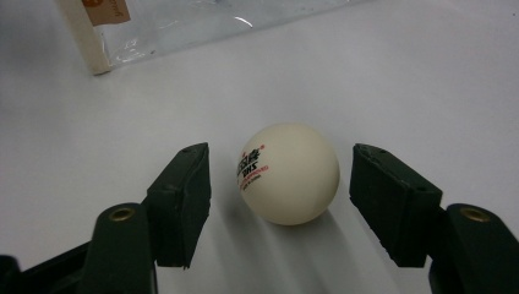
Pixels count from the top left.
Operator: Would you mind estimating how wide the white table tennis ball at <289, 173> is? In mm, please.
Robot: 37 mm
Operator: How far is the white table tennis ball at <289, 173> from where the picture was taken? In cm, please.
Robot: 8.8 cm
